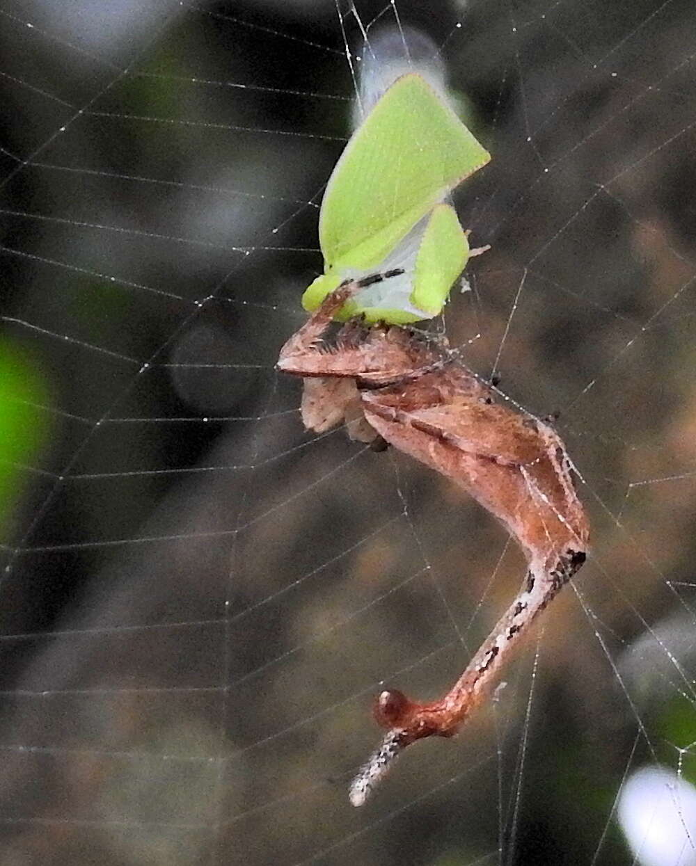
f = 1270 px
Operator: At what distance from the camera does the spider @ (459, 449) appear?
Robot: about 5.1 centimetres
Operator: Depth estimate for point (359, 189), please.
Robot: about 5.1 centimetres
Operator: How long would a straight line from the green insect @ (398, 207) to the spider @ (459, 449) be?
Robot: about 1.0 centimetres
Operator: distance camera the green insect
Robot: about 5.1 centimetres
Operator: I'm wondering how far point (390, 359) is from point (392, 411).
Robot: about 0.2 centimetres
